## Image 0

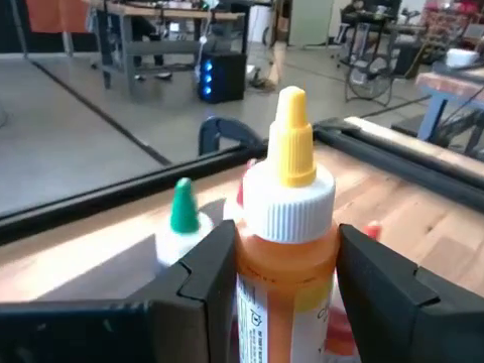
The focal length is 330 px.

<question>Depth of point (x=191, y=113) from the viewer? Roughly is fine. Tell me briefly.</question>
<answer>About 3.1 meters from the camera.</answer>
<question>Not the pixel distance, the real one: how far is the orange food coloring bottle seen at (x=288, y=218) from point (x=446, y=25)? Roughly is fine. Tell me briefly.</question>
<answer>Close to 6.5 meters.</answer>
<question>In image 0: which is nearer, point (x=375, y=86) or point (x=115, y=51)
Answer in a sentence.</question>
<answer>That's point (x=115, y=51).</answer>
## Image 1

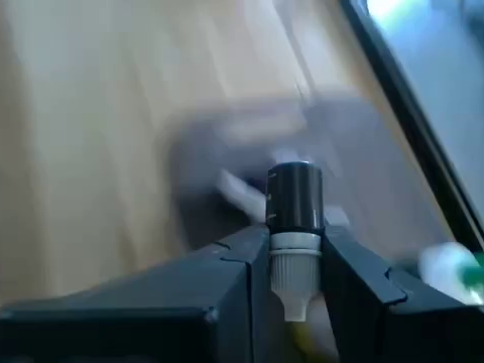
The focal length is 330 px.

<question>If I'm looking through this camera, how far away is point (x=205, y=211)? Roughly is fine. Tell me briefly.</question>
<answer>Somewhere near 0.2 meters.</answer>
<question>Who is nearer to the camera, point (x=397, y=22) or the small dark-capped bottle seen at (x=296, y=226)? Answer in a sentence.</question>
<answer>The small dark-capped bottle seen at (x=296, y=226) is closer.</answer>
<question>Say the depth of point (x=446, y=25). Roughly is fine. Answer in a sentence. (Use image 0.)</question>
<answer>It's 5.1 meters away.</answer>
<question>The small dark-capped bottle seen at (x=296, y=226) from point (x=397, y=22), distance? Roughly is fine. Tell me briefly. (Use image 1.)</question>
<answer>Best guess: 2.7 meters.</answer>
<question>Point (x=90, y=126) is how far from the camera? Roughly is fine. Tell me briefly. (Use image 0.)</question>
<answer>About 2.7 meters from the camera.</answer>
